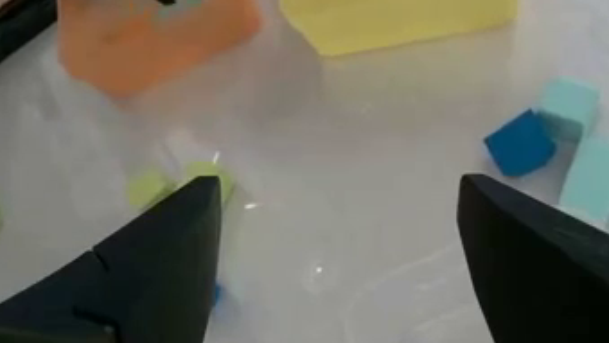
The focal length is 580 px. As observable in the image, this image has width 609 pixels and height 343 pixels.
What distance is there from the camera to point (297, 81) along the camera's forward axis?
502 millimetres

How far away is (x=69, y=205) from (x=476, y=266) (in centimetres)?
49.1

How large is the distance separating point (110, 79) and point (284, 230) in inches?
8.97

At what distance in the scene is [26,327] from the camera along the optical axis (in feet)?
0.19

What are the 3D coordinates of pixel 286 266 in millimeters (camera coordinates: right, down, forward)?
(-13, 67, 431)

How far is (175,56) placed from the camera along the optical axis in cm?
53.0

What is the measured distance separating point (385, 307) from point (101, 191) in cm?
27.7

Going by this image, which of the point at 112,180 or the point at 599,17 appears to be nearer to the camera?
the point at 599,17

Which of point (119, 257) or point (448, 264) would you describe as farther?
point (448, 264)

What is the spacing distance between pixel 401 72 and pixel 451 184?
0.11 meters

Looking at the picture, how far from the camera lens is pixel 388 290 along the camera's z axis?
397 millimetres

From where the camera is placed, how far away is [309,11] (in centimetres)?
45.1

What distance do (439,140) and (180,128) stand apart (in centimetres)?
23.1

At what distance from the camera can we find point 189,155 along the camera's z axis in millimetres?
508

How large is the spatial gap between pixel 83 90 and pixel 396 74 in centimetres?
32.8

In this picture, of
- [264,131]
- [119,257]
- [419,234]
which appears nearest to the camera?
[119,257]

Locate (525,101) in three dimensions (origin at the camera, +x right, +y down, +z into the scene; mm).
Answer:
(159, -51, 421)

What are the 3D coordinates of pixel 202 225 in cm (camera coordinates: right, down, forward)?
(-1.5, 0.8, 8.7)

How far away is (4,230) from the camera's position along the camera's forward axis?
546mm

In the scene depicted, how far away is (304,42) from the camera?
0.52 metres

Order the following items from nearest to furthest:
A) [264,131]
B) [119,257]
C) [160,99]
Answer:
[119,257]
[264,131]
[160,99]

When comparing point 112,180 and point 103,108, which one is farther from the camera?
point 103,108

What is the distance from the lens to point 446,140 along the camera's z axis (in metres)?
0.43
